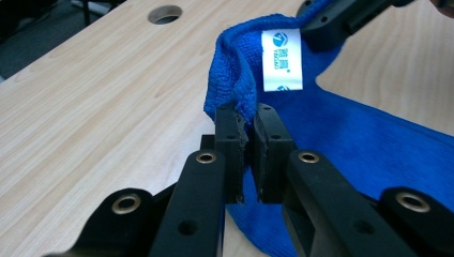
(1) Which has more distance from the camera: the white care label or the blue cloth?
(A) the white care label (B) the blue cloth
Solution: B
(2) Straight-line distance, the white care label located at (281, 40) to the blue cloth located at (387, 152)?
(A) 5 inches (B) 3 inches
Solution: A
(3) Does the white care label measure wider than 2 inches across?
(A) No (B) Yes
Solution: A
